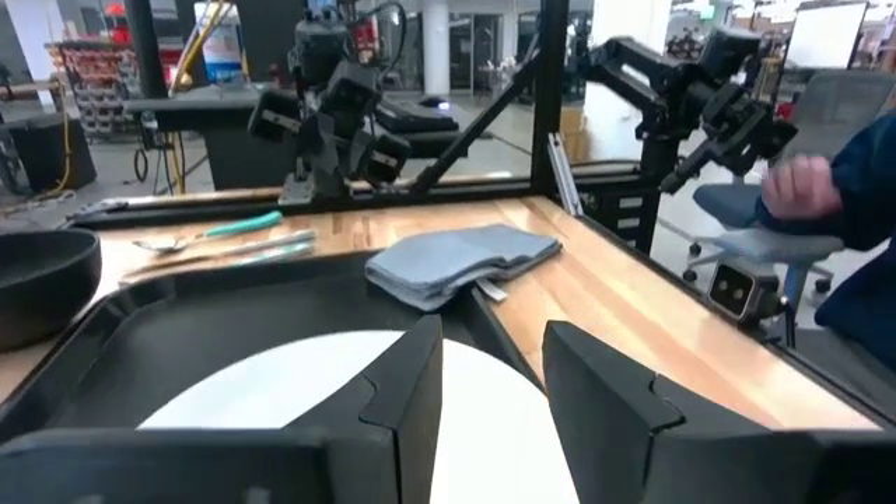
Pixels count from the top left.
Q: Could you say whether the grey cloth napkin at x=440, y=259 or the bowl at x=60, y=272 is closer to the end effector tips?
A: the grey cloth napkin
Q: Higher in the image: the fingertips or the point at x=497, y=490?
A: the fingertips
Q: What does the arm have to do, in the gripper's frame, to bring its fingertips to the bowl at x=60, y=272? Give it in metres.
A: left 0.344 m, then down 0.088 m, then forward 0.256 m
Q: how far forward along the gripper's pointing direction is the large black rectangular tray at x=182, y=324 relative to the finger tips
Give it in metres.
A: approximately 0.292 m
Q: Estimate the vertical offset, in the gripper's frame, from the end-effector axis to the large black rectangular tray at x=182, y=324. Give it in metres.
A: down 0.157 m
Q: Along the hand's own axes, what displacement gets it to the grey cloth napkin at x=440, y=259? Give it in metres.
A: left 0.024 m, then down 0.115 m, then forward 0.361 m
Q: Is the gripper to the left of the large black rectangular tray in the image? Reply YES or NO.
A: NO
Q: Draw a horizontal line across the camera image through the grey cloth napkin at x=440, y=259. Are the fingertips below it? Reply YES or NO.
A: YES
